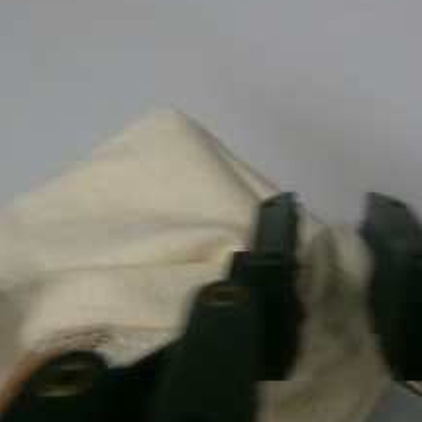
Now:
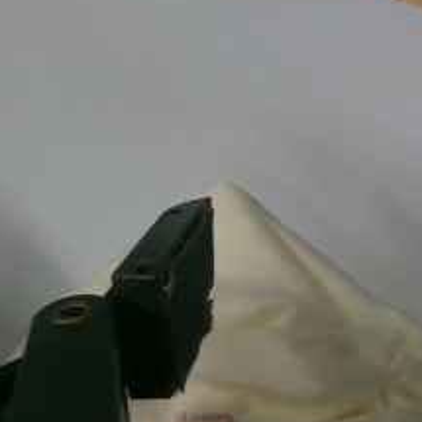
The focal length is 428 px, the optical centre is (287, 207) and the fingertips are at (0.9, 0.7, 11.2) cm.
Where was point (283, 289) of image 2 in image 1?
[230, 221]
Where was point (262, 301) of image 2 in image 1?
[203, 234]
